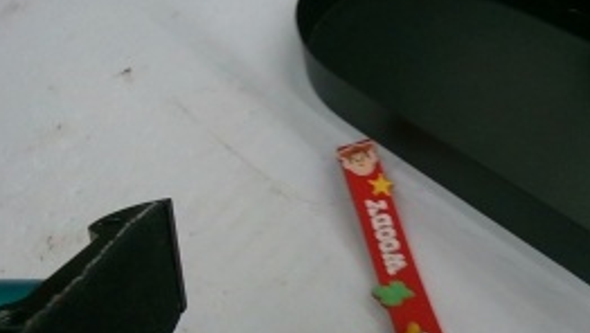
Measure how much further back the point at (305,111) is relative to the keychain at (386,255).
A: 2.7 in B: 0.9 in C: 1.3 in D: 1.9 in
A: 2.7 in
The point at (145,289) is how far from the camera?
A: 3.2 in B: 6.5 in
A: 3.2 in
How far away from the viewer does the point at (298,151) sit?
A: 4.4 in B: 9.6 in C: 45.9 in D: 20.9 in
B: 9.6 in
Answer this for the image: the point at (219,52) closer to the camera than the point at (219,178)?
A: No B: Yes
A: No
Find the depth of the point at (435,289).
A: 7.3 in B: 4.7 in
A: 7.3 in
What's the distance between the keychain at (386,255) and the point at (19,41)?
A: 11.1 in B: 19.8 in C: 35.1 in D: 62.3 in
A: 11.1 in
